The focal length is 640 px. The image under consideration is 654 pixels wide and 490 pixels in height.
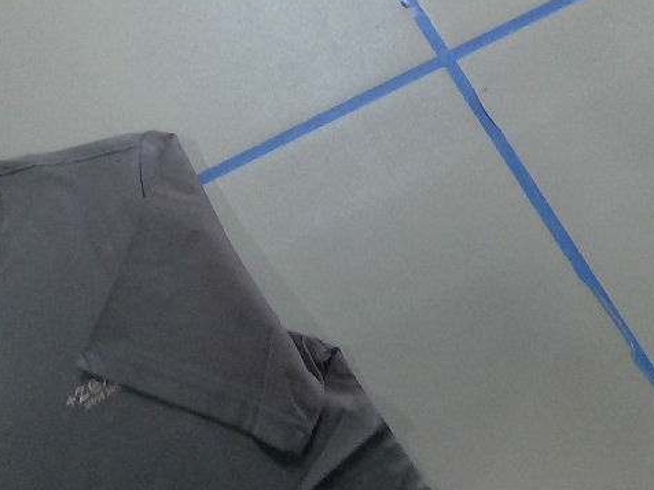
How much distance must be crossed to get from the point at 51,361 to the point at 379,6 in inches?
14.58

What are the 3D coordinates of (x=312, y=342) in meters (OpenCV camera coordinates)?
(-0.010, 0.067, 0.432)

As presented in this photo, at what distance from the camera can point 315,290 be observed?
1.463ft

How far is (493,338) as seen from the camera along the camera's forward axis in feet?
1.397

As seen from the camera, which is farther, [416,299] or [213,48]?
[213,48]

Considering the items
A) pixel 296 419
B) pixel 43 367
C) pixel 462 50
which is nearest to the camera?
pixel 296 419

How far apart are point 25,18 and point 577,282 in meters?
0.494

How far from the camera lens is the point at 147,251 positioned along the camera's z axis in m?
0.465

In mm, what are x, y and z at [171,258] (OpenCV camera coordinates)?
(-114, 10, 462)

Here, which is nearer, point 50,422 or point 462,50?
point 50,422

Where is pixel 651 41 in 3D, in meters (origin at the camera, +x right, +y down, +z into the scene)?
(0.242, -0.151, 0.485)

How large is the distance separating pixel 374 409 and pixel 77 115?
32.9 centimetres

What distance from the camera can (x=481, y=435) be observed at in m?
0.406

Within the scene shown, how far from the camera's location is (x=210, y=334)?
1.446 feet

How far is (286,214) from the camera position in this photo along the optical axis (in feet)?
1.531

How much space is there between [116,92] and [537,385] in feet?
1.274

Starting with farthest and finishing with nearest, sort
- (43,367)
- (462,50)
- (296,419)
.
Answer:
1. (462,50)
2. (43,367)
3. (296,419)

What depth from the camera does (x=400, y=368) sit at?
42.4 cm

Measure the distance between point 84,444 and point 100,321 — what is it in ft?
0.279

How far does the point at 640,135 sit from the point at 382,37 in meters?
0.204

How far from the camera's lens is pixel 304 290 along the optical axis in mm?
447

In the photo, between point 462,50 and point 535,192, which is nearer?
point 535,192

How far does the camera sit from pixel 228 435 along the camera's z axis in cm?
41.8
